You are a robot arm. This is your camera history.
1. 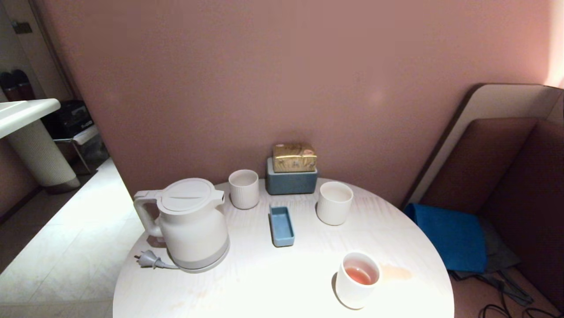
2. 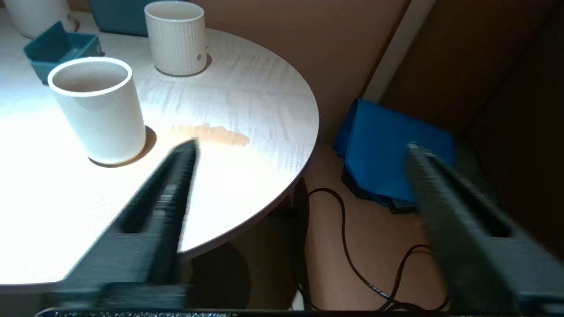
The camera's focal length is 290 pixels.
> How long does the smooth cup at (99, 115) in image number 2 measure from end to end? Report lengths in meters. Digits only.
0.115
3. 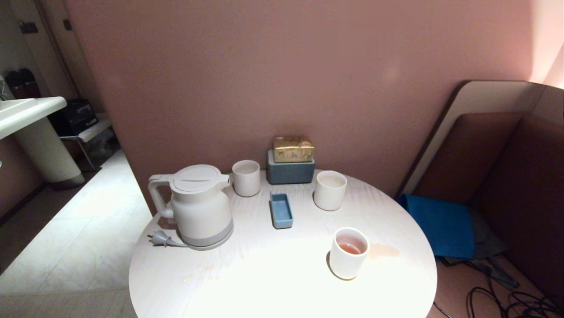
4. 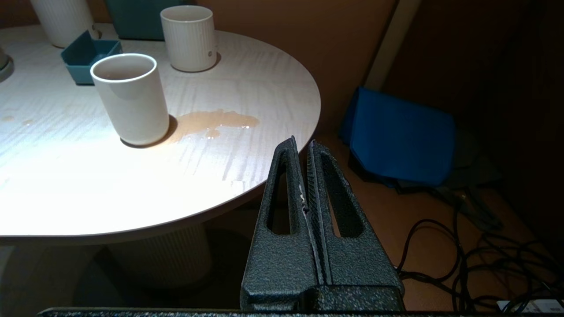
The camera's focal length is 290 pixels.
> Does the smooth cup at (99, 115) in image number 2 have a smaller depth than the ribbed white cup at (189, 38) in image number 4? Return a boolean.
true
